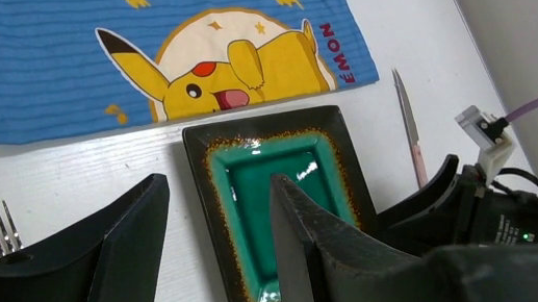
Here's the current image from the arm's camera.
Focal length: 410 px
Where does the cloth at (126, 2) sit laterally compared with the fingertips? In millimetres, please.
left: 103 millimetres
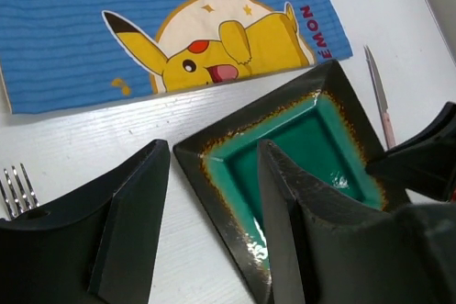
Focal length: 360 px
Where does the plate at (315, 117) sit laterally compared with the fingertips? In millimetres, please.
right: 108 millimetres
